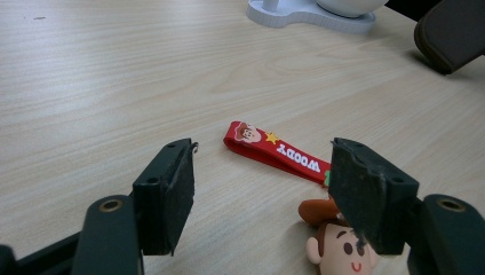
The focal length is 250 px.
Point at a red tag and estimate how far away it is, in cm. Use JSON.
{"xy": [255, 143], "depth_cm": 15.4}
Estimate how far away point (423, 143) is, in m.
0.217
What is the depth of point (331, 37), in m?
0.342
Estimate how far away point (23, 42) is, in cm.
19.4
